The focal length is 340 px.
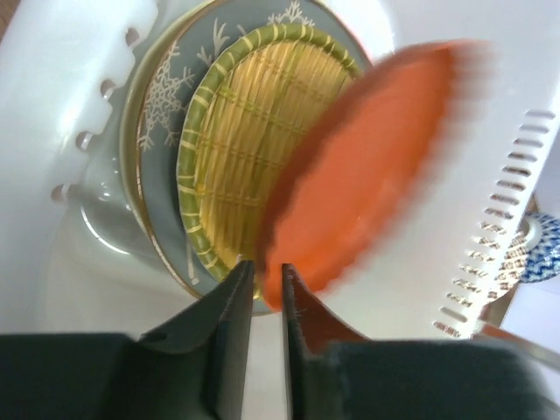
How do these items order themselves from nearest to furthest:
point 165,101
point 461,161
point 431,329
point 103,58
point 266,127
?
point 103,58, point 165,101, point 266,127, point 431,329, point 461,161

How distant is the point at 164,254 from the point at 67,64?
131 millimetres

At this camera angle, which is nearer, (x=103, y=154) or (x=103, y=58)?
(x=103, y=58)

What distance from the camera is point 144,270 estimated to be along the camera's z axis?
227 mm

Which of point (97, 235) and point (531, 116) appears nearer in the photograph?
point (97, 235)

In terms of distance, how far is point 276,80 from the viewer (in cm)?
20.6

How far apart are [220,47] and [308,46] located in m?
0.06

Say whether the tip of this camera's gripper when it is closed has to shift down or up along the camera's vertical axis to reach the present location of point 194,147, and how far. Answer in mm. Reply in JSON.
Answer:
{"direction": "up", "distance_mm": 57}

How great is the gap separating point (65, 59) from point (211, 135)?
11.7 cm

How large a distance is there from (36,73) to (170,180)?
0.12m

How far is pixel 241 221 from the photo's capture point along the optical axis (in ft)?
0.69

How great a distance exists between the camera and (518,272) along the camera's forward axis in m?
0.31

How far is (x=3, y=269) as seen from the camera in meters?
0.07

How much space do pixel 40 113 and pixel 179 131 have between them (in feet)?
0.39

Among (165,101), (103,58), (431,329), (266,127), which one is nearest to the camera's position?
(103,58)

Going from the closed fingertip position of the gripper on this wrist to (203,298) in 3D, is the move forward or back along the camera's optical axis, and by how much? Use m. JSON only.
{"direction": "back", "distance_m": 0.049}

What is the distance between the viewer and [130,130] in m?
0.17

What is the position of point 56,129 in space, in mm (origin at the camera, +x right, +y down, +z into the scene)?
(-44, -16, 65)

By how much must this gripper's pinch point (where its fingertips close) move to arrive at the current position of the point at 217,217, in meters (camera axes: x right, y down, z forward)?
(-0.030, -0.022, 0.043)

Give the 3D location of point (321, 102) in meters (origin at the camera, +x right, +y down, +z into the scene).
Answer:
(0.025, -0.077, 0.237)

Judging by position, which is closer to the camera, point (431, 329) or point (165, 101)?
point (165, 101)

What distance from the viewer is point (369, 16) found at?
29.6cm

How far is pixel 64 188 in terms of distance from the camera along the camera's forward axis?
7.1 cm

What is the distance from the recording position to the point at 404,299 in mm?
267

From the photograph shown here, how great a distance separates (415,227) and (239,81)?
0.19 metres

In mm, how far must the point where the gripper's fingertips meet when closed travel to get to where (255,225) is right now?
74

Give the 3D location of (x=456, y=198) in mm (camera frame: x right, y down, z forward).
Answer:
(138, -12, 275)
